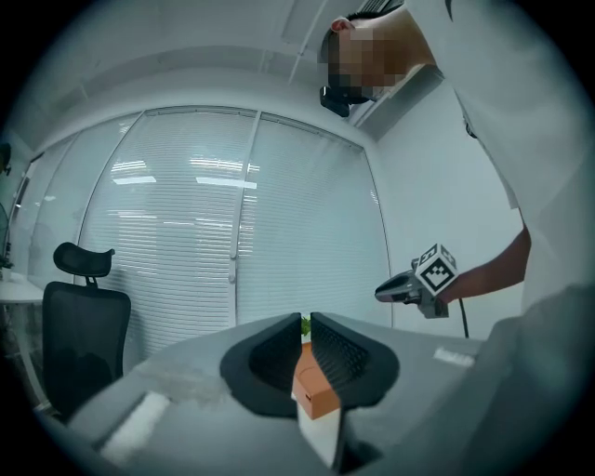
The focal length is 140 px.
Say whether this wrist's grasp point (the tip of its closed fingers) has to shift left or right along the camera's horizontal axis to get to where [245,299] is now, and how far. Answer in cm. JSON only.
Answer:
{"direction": "left", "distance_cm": 25.9}

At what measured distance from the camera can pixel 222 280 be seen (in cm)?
59.7

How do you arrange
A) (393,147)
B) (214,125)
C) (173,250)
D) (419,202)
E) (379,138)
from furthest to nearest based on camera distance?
1. (379,138)
2. (393,147)
3. (419,202)
4. (214,125)
5. (173,250)

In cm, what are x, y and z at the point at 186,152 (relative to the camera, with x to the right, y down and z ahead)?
(-66.9, -52.2, 62.5)

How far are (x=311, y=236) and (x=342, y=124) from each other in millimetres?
1217

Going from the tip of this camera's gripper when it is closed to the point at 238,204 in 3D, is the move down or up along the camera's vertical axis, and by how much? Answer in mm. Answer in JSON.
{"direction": "up", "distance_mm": 235}

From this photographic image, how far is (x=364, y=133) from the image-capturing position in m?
1.222

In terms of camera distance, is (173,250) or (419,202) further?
(419,202)

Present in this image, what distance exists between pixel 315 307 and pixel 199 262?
0.633 m

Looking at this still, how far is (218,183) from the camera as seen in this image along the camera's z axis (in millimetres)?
667

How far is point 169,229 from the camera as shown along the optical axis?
0.549m

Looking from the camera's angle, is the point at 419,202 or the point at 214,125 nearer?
the point at 214,125

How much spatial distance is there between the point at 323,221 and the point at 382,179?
813 mm

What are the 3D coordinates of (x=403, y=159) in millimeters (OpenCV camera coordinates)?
(877, -664, 911)

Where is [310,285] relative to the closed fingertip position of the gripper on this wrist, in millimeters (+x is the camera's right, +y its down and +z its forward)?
(55, 199, 622)

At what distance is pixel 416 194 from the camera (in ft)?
2.713

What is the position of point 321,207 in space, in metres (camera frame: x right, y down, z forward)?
(0.141, -0.194, 0.847)

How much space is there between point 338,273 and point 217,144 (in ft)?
3.567

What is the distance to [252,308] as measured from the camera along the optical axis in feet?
2.034

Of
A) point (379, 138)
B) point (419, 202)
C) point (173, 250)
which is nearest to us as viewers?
point (173, 250)

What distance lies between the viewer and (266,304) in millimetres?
645

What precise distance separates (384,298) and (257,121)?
122.4cm

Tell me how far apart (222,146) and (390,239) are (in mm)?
1344

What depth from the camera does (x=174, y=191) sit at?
0.579 metres

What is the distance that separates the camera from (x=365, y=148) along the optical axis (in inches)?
45.07

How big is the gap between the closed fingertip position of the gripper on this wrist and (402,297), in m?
0.276

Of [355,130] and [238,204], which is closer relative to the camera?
[238,204]
